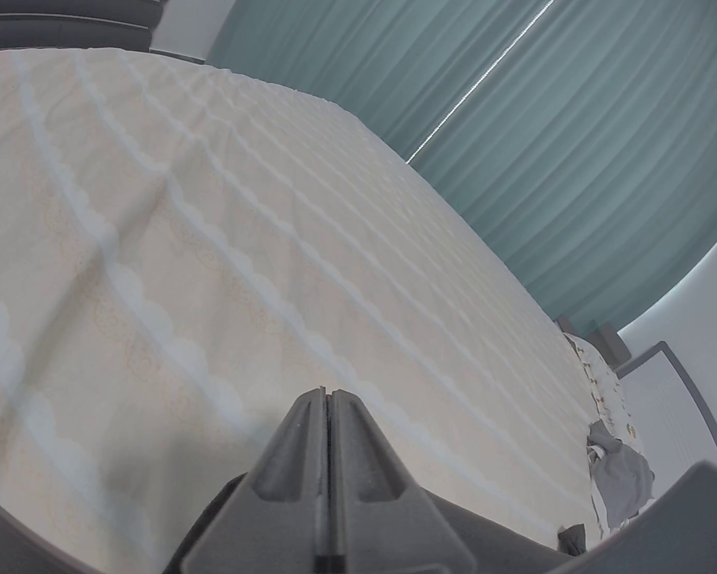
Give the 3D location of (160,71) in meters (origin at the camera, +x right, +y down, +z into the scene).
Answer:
(-0.284, -0.311, 0.253)

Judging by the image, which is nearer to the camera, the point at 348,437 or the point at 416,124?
the point at 348,437

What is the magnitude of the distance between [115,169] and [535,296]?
6.035 ft

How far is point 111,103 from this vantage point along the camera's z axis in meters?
0.17

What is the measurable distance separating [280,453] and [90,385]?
0.336 feet

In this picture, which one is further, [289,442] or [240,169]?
[240,169]

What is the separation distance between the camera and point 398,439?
192 mm

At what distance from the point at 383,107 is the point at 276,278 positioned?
1.48 m

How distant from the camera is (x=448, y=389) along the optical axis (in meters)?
0.27

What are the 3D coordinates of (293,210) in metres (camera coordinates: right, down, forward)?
(-0.069, -0.082, 0.276)

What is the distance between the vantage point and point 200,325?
142mm

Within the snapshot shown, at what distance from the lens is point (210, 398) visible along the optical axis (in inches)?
4.90

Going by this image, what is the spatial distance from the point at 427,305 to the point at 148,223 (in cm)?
31.5

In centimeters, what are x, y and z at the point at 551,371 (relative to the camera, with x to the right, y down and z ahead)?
(50.1, 22.4, 61.8)

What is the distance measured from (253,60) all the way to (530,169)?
1854 millimetres

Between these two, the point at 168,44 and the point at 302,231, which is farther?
the point at 168,44

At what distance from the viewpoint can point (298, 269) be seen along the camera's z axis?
22.9 centimetres

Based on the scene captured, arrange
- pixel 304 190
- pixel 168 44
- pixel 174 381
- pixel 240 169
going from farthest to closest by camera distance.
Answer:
pixel 168 44 > pixel 304 190 > pixel 240 169 > pixel 174 381

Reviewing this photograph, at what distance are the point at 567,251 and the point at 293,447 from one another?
1.75m

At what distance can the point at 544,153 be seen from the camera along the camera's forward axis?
3.788 ft

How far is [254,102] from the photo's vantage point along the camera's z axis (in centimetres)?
41.0

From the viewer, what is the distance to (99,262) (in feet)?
0.36

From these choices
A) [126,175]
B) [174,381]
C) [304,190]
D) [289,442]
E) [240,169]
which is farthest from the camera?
[304,190]
